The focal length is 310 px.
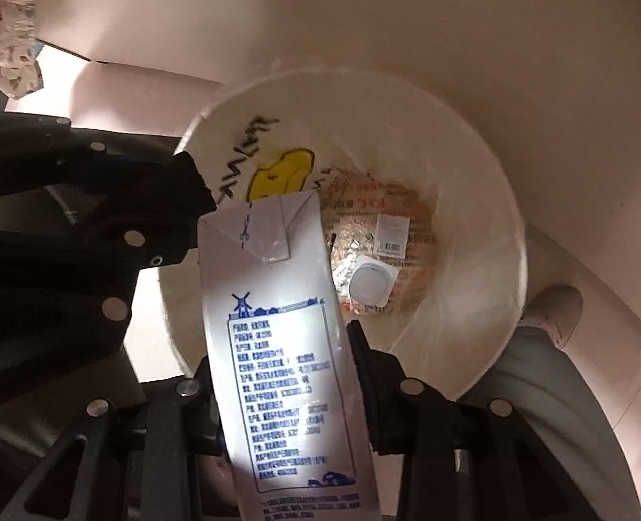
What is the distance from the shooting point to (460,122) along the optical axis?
0.468ft

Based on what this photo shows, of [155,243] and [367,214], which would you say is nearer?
[155,243]

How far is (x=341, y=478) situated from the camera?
0.204ft

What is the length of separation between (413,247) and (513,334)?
0.603 ft

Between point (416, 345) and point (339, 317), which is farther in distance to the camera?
point (416, 345)

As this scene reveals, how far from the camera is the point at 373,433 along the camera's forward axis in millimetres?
69

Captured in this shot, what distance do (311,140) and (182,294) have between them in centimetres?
18.1

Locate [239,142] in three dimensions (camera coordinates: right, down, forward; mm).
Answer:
(-67, -98, 236)

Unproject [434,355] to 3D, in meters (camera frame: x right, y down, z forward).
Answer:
(0.085, 0.070, 0.208)

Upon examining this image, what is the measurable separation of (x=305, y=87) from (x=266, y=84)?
0.085 feet

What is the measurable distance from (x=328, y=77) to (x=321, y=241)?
13.7 cm

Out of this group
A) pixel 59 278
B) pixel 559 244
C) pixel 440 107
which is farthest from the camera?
pixel 559 244

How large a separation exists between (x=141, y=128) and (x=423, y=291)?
66.7 centimetres

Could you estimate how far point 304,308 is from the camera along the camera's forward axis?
7.8 cm

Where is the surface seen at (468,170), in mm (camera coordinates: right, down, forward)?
(91, -54, 166)

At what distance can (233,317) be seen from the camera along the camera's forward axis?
0.257 ft

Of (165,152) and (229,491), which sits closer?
(229,491)

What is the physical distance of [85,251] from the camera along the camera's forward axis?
2.54 inches

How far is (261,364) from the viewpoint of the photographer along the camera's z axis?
0.074m

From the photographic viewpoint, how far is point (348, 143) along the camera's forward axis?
10.45 inches

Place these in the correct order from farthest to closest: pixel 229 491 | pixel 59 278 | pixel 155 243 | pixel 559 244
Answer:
pixel 559 244
pixel 229 491
pixel 155 243
pixel 59 278

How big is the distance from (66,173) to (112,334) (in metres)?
0.078

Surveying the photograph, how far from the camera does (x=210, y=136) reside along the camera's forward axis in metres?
0.210
